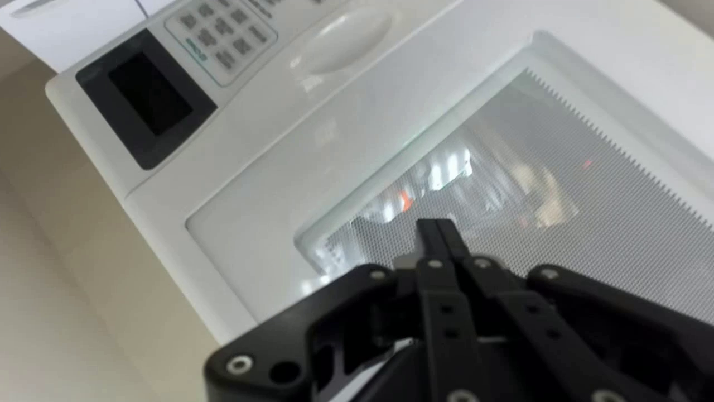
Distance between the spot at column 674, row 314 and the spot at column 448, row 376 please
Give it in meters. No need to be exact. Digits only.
0.07

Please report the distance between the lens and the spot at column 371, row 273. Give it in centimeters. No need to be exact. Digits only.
12

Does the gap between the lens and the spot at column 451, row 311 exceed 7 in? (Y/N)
N

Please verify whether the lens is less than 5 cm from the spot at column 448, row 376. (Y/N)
N

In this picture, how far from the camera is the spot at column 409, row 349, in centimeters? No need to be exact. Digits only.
9

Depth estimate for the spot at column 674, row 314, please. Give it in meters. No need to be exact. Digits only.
0.10

